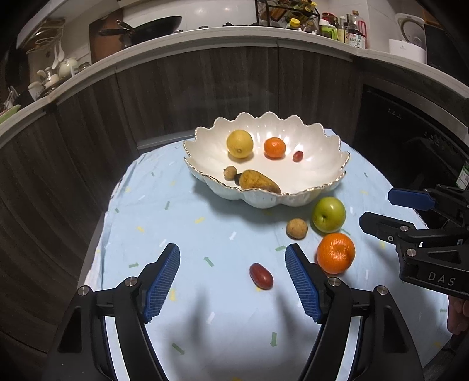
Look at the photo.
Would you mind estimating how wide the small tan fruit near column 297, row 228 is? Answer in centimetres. 2.7 centimetres.
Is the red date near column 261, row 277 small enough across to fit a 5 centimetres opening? Yes.
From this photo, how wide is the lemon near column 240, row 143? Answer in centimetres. 5.0 centimetres.
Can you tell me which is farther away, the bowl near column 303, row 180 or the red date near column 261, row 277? The bowl.
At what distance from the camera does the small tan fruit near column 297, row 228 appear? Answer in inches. 8.3 inches.
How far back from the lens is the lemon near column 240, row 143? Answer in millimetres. 320 millimetres.
